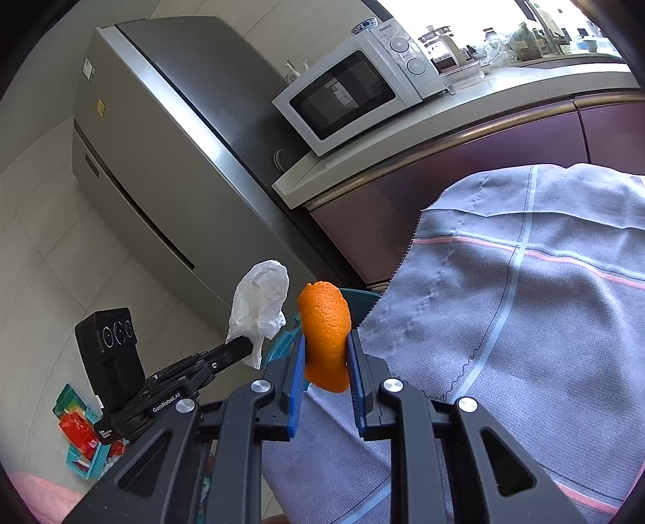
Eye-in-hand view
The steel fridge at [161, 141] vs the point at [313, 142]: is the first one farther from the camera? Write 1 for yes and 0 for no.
0
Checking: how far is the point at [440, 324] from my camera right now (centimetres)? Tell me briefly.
The point at [440, 324] is at a depth of 18.2 centimetres.
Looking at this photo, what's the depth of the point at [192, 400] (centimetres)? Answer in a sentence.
The point at [192, 400] has a depth from the camera of 6.9 centimetres.
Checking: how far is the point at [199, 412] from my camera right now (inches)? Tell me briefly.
The depth of the point at [199, 412] is 2.6 inches.
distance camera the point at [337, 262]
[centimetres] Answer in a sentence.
From the lens, the point at [337, 262] is about 75.9 centimetres away.
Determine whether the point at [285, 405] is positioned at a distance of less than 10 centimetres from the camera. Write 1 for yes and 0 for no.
1
